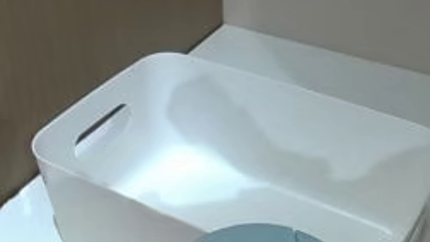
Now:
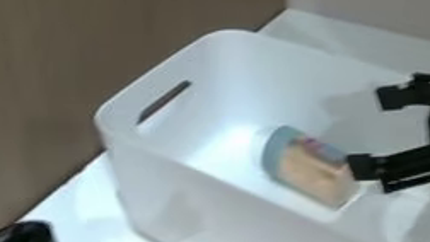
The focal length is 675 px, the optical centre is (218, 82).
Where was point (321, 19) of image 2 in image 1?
[256, 36]
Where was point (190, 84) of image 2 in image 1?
[125, 106]
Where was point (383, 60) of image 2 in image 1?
[320, 85]
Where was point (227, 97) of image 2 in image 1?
[164, 119]
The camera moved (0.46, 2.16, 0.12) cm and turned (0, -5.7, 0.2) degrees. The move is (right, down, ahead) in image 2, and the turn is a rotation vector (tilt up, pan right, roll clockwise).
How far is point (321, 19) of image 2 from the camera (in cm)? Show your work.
Same point in image 1: (256, 36)
Lens distortion: small
Corrected for the turn = (256, 36) rotated by (0, 5.7, -0.2) degrees = (324, 35)
Shift in y = 35 - 19 = 16 px
Pixels from centre = 35 - 82 = -47 px
Depth = (focal length * move down - pixels from centre * move ahead) / shift = (675 * 2.16 - (-47) * 0.12) / 16 = (1458 - (-5.64)) / 16 = 1463.64 / 16 = 91.5 cm
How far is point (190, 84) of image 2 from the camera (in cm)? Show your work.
Same point in image 1: (125, 106)
Lens distortion: small
Corrected for the turn = (125, 106) rotated by (0, 5.7, -0.2) degrees = (193, 106)
Shift in y = 106 - 84 = 22 px
Pixels from centre = 106 - 82 = 24 px
Depth = (focal length * move down - pixels from centre * move ahead) / shift = (675 * 2.16 - 24 * 0.12) / 22 = (1458 - 2.88) / 22 = 1455.12 / 22 = 66.1 cm
